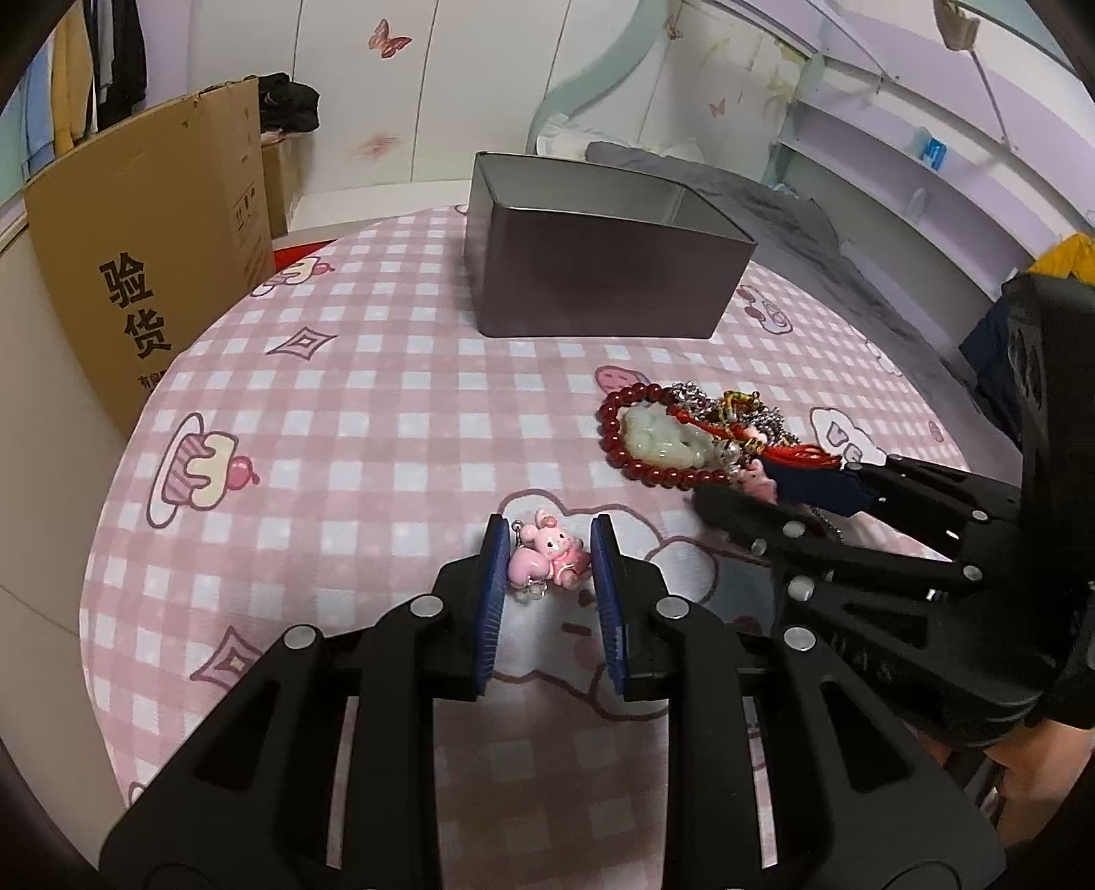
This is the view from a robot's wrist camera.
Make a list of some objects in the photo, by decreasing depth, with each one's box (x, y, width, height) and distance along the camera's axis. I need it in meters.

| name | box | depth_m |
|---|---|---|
| gray blanket | [587, 142, 435, 343] | 1.098 |
| brown cardboard box | [262, 134, 39, 104] | 0.688 |
| silver metal chain | [669, 381, 48, 37] | 0.193 |
| gray metal box | [465, 153, 291, 186] | 0.170 |
| red bead bracelet | [596, 383, 132, 108] | 0.164 |

